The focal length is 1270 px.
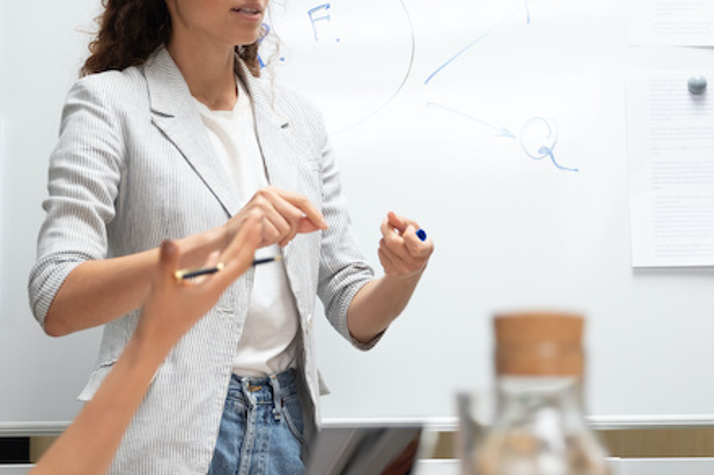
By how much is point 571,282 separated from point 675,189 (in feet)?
0.92

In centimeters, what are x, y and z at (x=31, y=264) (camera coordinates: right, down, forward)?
(-64, 5, 251)

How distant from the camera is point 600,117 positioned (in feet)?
8.30

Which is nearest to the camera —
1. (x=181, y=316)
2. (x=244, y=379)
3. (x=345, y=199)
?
(x=181, y=316)

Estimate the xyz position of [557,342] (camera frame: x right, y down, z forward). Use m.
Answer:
(0.11, 0.06, 0.68)

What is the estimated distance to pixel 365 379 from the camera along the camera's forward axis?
2.51 meters

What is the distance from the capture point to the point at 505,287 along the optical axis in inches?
98.9

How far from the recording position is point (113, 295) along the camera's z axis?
1802mm

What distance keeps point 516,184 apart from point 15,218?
3.26ft

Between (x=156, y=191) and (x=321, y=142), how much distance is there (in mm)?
352

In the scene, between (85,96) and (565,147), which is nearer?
(85,96)

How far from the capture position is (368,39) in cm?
255

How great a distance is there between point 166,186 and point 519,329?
53.9 inches

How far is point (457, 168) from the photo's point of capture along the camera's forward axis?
253 cm

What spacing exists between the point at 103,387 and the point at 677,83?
171cm

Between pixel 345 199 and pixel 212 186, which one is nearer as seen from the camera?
pixel 212 186

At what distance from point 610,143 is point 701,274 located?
0.31 m

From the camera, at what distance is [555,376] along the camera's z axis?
69 cm

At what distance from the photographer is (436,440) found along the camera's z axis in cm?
272

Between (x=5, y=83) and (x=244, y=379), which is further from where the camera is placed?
(x=5, y=83)

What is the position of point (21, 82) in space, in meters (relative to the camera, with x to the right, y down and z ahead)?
(-0.67, -0.31, 2.55)

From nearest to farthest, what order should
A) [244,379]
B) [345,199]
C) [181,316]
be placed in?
[181,316]
[244,379]
[345,199]

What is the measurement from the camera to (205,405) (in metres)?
1.91
